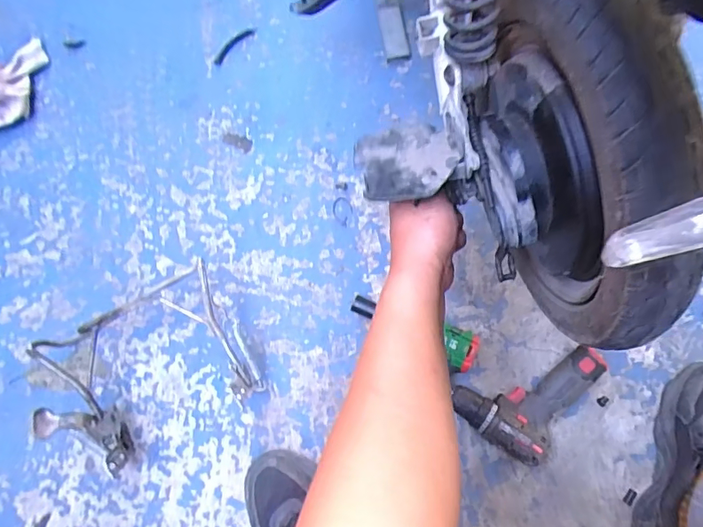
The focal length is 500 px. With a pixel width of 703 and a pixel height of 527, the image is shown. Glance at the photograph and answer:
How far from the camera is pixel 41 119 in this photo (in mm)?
826

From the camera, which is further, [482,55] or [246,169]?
[246,169]

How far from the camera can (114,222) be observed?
0.803 m

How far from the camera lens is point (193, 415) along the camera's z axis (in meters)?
0.756

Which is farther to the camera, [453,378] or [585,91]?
[453,378]

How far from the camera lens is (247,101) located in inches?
32.47

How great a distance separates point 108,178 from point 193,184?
0.424 feet

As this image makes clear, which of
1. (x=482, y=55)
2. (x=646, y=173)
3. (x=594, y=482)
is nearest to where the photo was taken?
(x=646, y=173)

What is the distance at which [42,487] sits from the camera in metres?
0.736

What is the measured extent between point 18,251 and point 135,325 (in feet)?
0.687

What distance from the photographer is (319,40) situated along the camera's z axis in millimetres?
825

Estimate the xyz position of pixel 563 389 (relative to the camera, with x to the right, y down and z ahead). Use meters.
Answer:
(0.297, 0.176, 0.675)

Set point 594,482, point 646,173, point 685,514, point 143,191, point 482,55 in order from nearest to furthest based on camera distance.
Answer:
point 646,173 → point 482,55 → point 685,514 → point 594,482 → point 143,191

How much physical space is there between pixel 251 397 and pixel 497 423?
13.95 inches

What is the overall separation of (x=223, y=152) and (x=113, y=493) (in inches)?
20.59

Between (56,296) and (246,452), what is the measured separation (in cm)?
36.9

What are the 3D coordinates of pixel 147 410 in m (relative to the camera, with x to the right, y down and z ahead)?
(-0.294, 0.214, 0.756)

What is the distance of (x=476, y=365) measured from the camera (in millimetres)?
736

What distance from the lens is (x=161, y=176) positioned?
0.810m

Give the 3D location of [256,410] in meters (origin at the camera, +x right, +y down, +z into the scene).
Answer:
(-0.136, 0.215, 0.745)

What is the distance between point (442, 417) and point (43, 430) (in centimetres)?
56.1

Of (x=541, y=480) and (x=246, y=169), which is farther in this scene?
(x=246, y=169)

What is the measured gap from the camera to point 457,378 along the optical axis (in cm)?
73.4
